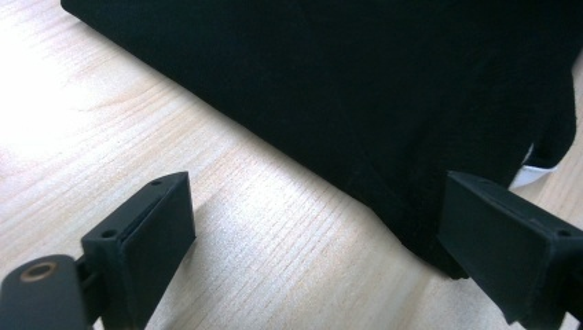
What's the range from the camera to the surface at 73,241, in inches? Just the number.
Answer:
4.2
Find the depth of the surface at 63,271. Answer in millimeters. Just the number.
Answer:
56
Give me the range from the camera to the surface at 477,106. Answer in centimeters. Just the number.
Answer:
13.4
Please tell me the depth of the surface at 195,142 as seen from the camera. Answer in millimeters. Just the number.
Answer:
131
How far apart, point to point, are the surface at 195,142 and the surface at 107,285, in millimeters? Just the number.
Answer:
78
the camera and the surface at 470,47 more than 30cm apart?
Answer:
No.
